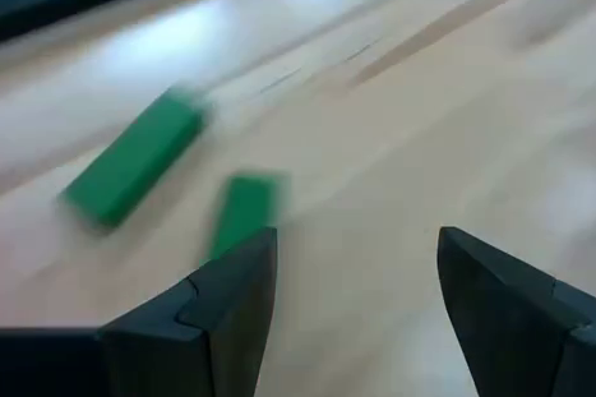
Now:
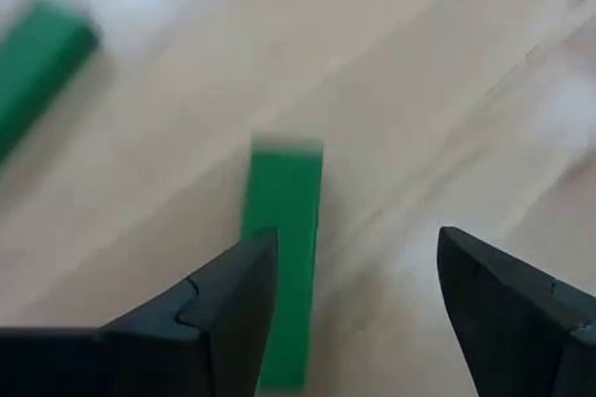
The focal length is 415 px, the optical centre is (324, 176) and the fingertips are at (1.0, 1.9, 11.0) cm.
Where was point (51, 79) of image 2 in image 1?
[173, 150]
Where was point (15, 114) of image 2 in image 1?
[149, 172]
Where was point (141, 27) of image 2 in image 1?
[242, 115]
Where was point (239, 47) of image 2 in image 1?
[313, 132]
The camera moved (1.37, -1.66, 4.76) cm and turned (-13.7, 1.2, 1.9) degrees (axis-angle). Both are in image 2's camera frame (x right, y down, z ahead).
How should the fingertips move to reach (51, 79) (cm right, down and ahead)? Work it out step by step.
Match in image 1: (173, 150)
Lens distortion: small
Corrected for the turn = (173, 150) rotated by (13.7, -1.2, -1.9) degrees = (154, 52)
Disparity in x = 154 - 51 = 103 px
Pixels from centre = 154 - 324 = -170 px
Depth = (focal length × move right - pixels from centre × move ahead) / disparity = (415 × 1.37 - (-170) × 4.76) / 103 = (568.55 - (-809.2)) / 103 = 1377.75 / 103 = 13.4 cm
Right of the camera = (x - centre x) × depth / focal length = (51 - 324) × 13.4 / 415 = -8.8 cm
Down from the camera = (y - centre y) × depth / focal length = (79 - 176) × 13.4 / 415 = -3.1 cm
From the fingertips = (right, down, depth) - fingertips = (-8.8, -3.1, 13.4) - (1.0, 1.9, 11.0) = (-9.8, -5.0, 2.4) cm
If I closed now, would that point be between the fingertips? no
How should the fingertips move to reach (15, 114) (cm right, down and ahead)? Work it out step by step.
Match in image 1: (149, 172)
Lens distortion: small
Corrected for the turn = (149, 172) rotated by (13.7, -1.2, -1.9) degrees = (131, 76)
Disparity in x = 131 - 15 = 116 px
Pixels from centre = 131 - 324 = -193 px
Depth = (focal length × move right - pixels from centre × move ahead) / disparity = (415 × 1.37 - (-193) × 4.76) / 116 = (568.55 - (-918.68)) / 116 = 1487.23 / 116 = 12.8 cm
Right of the camera = (x - centre x) × depth / focal length = (15 - 324) × 12.8 / 415 = -9.5 cm
Down from the camera = (y - centre y) × depth / focal length = (114 - 176) × 12.8 / 415 = -1.9 cm
From the fingertips = (right, down, depth) - fingertips = (-9.5, -1.9, 12.8) - (1.0, 1.9, 11.0) = (-10.5, -3.8, 1.8) cm
If I closed now, would that point be between the fingertips? no
